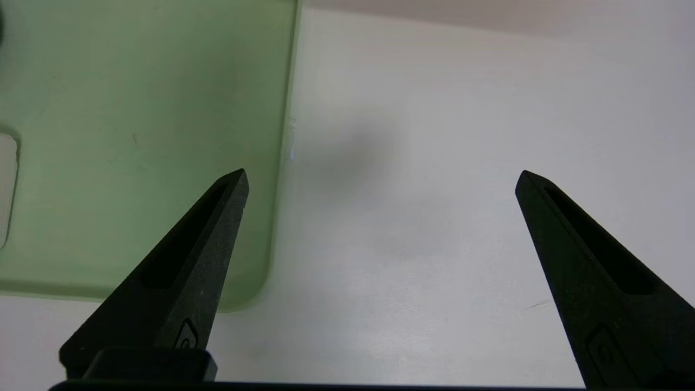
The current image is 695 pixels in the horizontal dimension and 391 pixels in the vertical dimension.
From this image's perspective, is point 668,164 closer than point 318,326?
No

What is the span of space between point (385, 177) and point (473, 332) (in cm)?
13.2

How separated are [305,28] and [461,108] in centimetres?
13.2

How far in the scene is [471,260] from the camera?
0.262 meters

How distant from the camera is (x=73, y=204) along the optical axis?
0.801ft

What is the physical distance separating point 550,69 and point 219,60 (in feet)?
0.834

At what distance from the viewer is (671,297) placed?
0.226 ft

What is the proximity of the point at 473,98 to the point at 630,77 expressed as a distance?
131 mm

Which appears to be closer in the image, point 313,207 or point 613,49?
point 313,207

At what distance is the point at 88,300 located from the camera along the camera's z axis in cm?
24.0

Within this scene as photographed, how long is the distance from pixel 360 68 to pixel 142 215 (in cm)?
19.0

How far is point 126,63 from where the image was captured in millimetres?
252

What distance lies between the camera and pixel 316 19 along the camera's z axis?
0.264 m

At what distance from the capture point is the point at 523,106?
0.271m

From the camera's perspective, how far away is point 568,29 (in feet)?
0.911

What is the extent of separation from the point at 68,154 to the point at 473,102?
29.7 cm

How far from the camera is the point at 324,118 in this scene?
261 mm

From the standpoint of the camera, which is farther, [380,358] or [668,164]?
[668,164]

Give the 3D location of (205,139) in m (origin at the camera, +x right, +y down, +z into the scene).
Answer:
(-0.104, -0.042, 0.253)

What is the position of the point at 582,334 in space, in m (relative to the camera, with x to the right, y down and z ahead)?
(0.053, 0.031, 0.080)

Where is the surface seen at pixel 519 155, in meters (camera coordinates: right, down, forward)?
(0.130, -0.033, 0.269)
